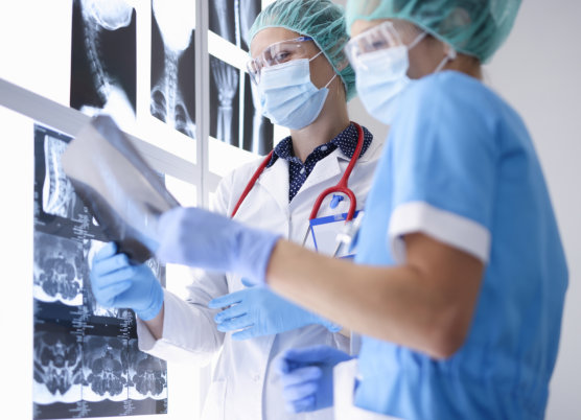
check: width of the red stethoscope < 0.4 m?
Answer: Yes.
Estimate the blue latex glove seen at column 261, row 313's real width, not how big it looks in the image. I need it in meters.
Answer: 0.09 m.
The red stethoscope seen at column 323, row 194 from the lab coat sleeve seen at column 191, row 310, distance? I need it in meters.
Answer: 0.35 m.
What's the camera's distance to the x-ray film seen at column 117, row 186? I need it in meters.
Answer: 1.56 m.
Between the blue latex glove seen at column 261, row 313 and the x-ray film seen at column 117, row 186, how far is it? I need it in meters.
Answer: 0.40 m.
length the blue latex glove seen at column 261, row 313 please
I need it in meters.
Answer: 0.25 m.
What depth would a depth sensor at the camera report for the blue latex glove seen at column 261, row 313? I need it in meters.
Answer: 1.80 m.
